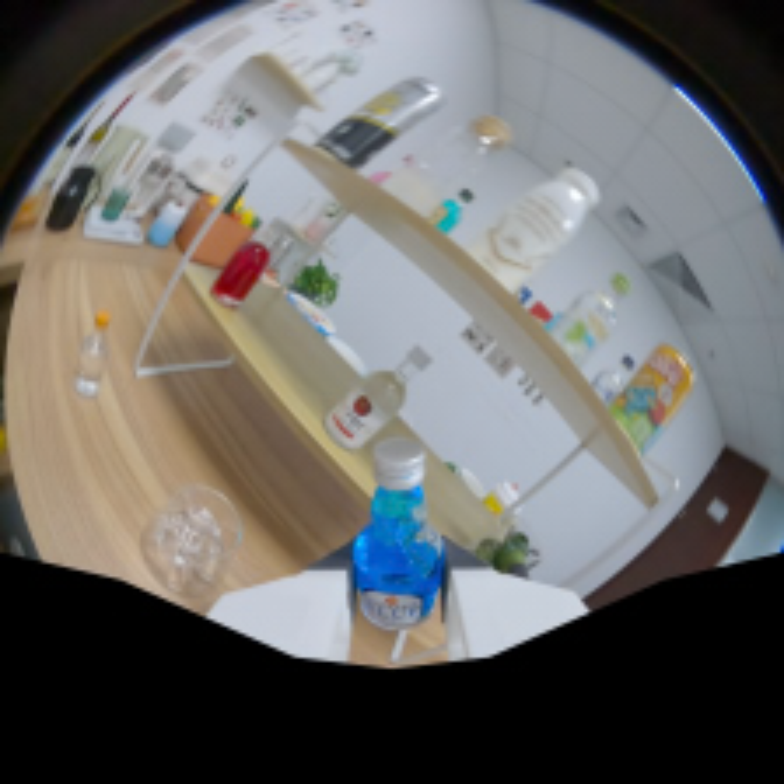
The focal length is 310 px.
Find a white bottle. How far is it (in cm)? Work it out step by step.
Location: (379, 397)
Edges: (335, 440), (421, 353)
Apparent span = sqrt((421 - 335)**2 + (440 - 353)**2) = 122 px
Real span ~ 9.6 cm
Depth = focal length * real span / apparent span = 310 * 9.6 / 122 = 24.4 cm
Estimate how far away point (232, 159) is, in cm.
61.9
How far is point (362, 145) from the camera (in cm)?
20.7
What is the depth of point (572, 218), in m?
0.177
